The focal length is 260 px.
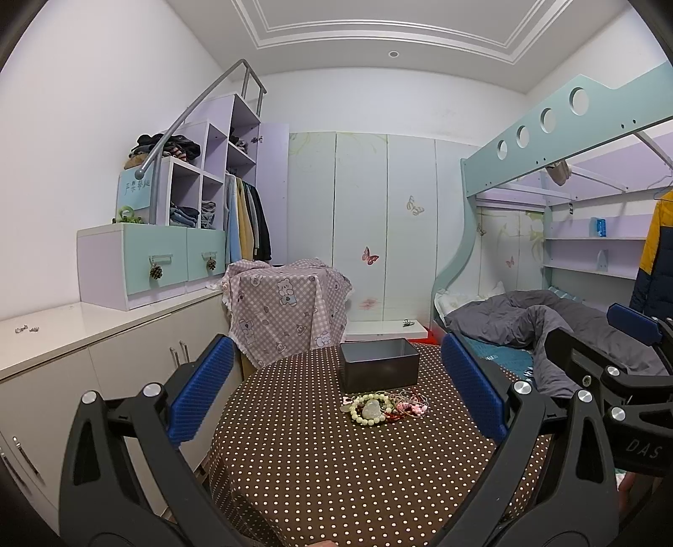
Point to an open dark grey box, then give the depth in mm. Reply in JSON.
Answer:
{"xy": [379, 370], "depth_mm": 422}

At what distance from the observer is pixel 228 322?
1.15 metres

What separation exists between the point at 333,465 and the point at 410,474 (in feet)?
0.31

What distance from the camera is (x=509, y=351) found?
1.04 meters

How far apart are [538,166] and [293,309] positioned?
1.33 meters

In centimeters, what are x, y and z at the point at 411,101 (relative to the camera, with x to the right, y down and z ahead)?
(59.8, -130.2, 179.0)

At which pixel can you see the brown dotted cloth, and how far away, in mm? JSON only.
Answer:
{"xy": [328, 463], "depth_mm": 247}

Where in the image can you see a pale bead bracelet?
[369,410]

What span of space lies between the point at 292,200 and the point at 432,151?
3.724ft

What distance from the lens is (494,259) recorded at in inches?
70.78

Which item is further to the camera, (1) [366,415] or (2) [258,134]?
(2) [258,134]

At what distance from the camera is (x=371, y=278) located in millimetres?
1876

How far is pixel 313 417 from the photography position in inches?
13.72

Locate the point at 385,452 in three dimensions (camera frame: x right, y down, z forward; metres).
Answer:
(0.060, 0.245, 0.265)

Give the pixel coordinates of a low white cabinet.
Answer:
(63, 337)

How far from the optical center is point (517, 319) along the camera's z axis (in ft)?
3.59

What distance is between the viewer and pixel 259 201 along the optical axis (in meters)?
1.67

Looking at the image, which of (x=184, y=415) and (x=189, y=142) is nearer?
(x=184, y=415)

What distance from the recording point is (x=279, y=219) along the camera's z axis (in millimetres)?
1817

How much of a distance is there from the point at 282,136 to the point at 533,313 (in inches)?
77.74

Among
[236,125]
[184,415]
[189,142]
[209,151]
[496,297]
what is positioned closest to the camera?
[184,415]
